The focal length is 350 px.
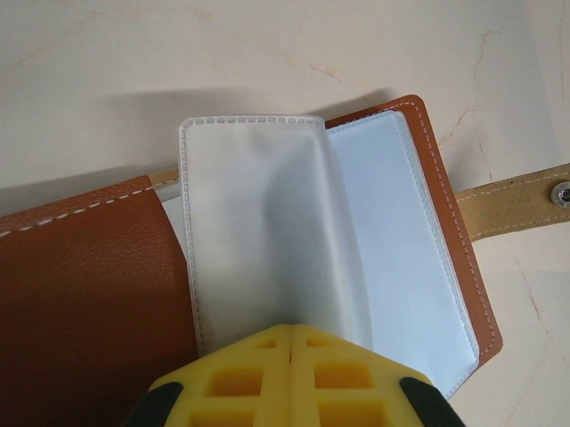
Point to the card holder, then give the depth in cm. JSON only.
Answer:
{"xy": [79, 294], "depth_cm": 7.0}

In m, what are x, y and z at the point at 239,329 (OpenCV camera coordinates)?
(-0.011, 0.028, 0.083)

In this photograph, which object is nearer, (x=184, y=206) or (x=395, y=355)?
(x=184, y=206)

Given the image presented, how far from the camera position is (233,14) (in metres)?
0.104

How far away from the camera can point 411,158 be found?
0.386 feet

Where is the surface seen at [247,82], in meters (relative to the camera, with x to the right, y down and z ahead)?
(-0.011, -0.039, 0.105)

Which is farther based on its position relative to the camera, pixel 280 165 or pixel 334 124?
pixel 334 124

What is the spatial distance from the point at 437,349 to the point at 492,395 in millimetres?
73

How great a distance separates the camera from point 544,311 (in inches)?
7.73

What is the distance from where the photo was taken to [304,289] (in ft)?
0.288

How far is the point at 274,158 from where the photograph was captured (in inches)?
3.44

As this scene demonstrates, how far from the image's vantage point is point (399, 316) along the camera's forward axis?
110 mm

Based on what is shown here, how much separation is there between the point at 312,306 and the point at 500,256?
0.441ft

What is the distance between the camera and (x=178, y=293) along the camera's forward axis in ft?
0.260

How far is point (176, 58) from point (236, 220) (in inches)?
1.86

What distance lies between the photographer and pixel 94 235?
7.2 cm

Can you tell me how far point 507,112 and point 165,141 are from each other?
0.194 meters
